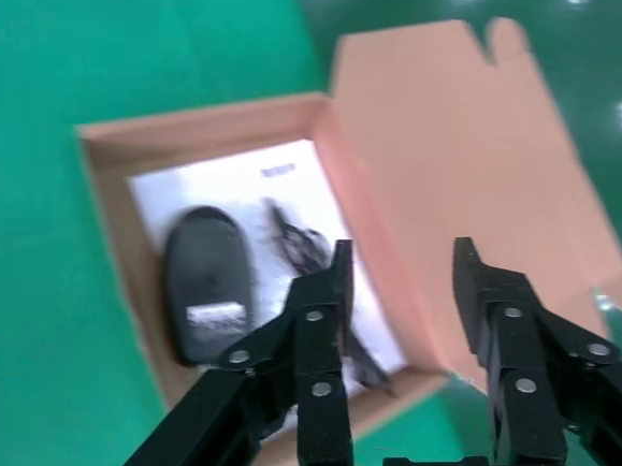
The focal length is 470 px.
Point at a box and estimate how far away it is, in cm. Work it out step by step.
Position in the image: (435, 128)
Edges: (314, 92), (420, 399)
Size in pixels = √((420 − 314)² + (399 − 92)²) = 325 px
Physical size ≈ 25.1 cm
Distance from the camera = focal length × physical size / size in pixels = 470 × 25.1 / 325 = 36.3 cm
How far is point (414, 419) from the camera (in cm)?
38.9
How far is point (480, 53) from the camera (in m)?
0.430
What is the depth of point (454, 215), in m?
0.389
